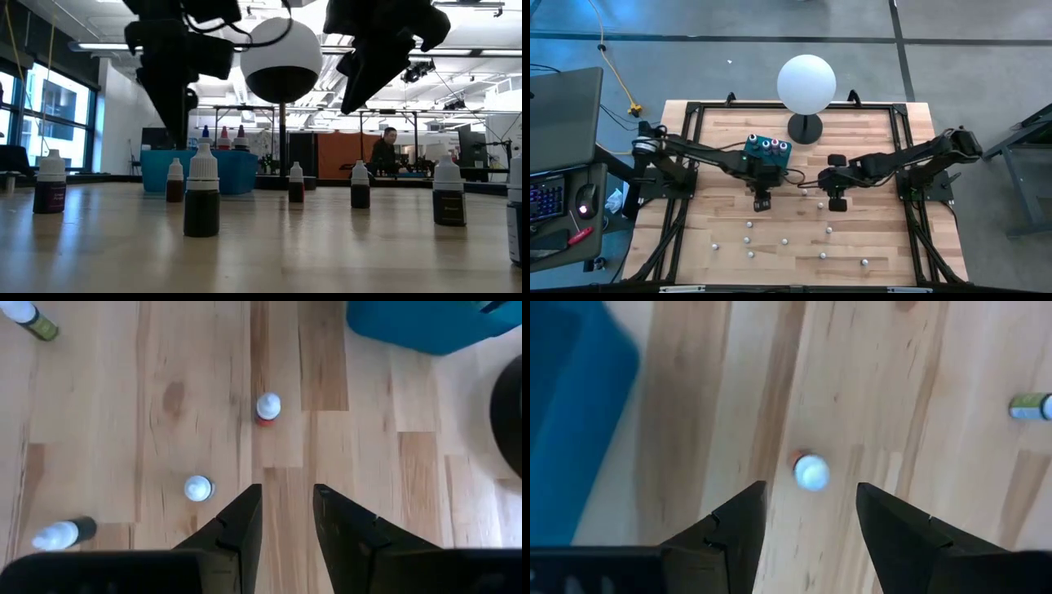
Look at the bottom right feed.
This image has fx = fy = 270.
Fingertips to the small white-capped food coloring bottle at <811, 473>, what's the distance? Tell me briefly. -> I estimate 2.6 centimetres.
